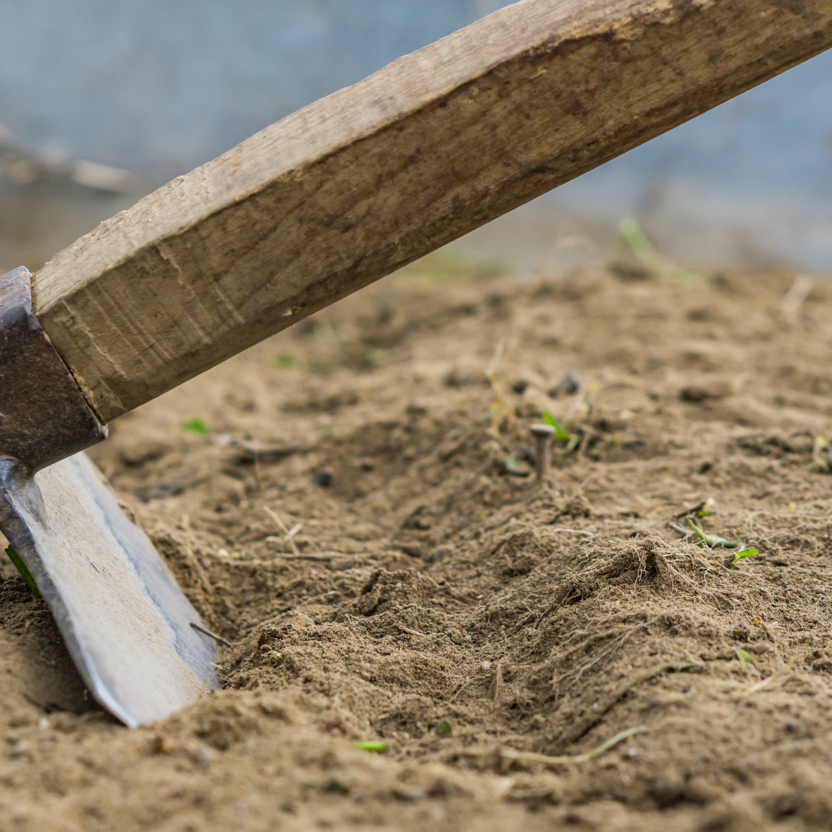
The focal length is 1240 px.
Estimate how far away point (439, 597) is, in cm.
49.3
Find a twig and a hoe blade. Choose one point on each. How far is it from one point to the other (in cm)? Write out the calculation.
Twig: pixel (571, 758), depth ≈ 38.0 cm
Hoe blade: pixel (100, 587), depth ≈ 44.7 cm
Difference across the image ≈ 15.9 cm
Depth difference = 44.7 - 38.0 = 6.7 cm
Total distance = sqrt(difference across the image^2 + depth difference^2) = sqrt(15.9^2 + 6.7^2) = 17.3 cm
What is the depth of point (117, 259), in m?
0.41
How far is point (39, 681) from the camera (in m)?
0.41
